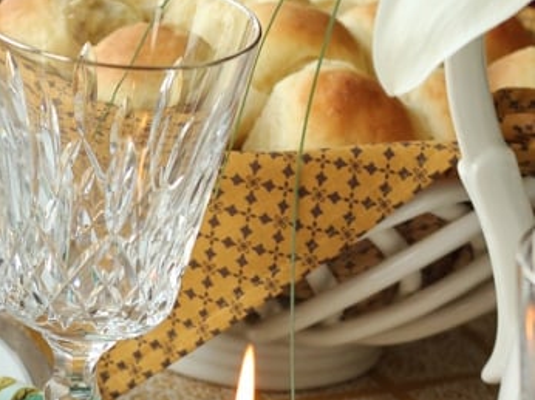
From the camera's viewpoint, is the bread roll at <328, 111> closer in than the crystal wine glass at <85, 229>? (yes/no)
no
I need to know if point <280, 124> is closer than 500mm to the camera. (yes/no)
no
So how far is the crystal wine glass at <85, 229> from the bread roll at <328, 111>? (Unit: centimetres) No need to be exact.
19cm
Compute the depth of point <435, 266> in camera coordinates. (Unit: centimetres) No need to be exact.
103cm
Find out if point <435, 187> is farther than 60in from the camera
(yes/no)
no
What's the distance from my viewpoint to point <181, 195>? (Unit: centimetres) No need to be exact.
89cm
